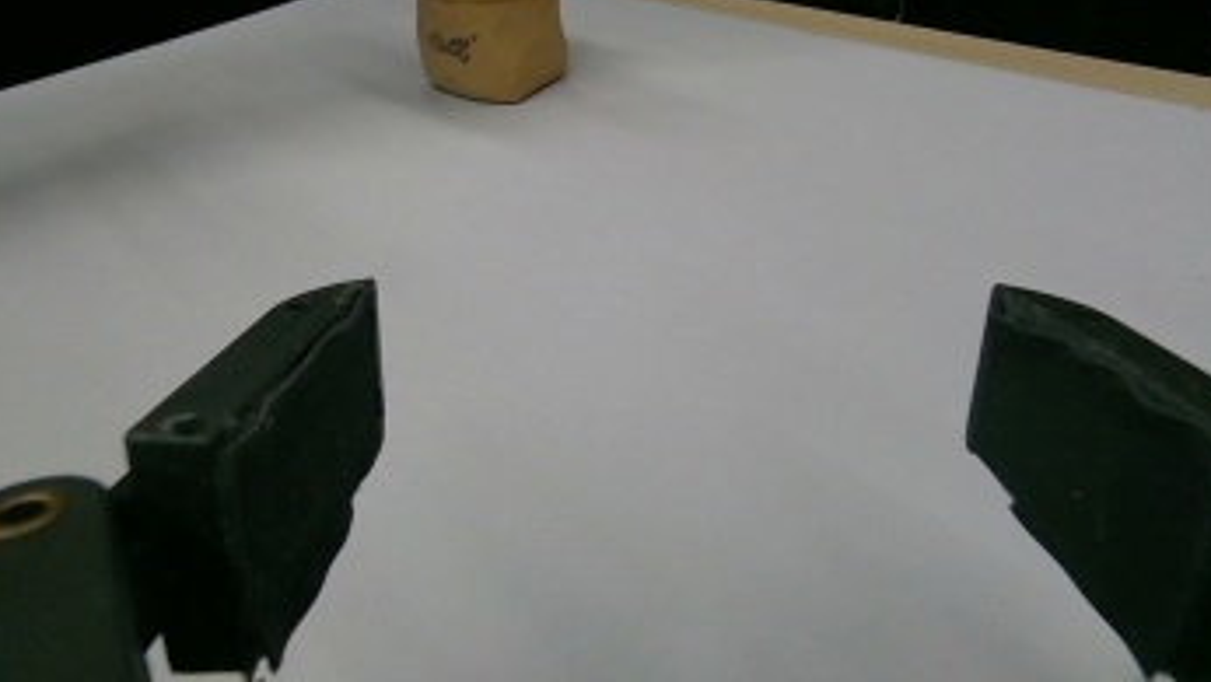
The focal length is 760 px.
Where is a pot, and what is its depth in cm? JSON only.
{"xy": [488, 15], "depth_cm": 39.4}
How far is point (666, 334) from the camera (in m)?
0.26
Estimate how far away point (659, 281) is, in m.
0.28
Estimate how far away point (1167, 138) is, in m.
0.33
